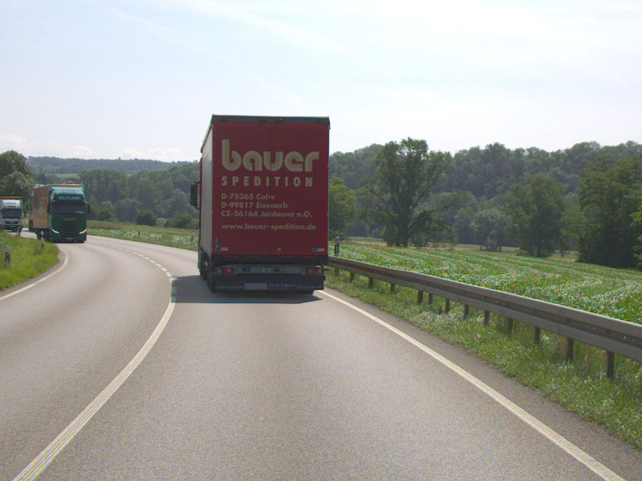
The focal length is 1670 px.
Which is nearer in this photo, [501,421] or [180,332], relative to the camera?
[501,421]

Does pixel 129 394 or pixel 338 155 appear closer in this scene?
pixel 129 394

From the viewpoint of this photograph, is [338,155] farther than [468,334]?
Yes

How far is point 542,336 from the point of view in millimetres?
19944

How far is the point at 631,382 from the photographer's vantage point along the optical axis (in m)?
15.1

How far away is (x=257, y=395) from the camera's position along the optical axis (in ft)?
49.7

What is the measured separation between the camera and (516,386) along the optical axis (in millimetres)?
16269

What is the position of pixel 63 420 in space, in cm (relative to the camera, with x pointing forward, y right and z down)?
(1313, -202, 140)

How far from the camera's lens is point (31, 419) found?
13.0 m

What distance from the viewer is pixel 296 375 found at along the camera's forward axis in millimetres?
17089

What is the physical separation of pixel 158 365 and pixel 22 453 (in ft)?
22.5

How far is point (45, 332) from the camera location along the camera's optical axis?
2378cm

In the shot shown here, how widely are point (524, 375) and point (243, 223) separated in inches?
729

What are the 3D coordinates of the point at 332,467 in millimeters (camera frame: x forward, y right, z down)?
(10652, 70, 1435)

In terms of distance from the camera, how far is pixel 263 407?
14.3 metres

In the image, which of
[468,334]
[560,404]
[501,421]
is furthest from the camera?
[468,334]

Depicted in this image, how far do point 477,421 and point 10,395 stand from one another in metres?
4.43

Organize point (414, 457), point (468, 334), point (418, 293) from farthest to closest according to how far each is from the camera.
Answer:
point (418, 293), point (468, 334), point (414, 457)

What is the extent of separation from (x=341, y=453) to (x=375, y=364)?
294 inches

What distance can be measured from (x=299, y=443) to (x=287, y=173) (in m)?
23.7

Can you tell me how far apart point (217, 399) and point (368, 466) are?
14.1ft

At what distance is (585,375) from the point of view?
16.0 m

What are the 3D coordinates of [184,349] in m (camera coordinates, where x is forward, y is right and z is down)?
(20.56, -1.68, 1.33)
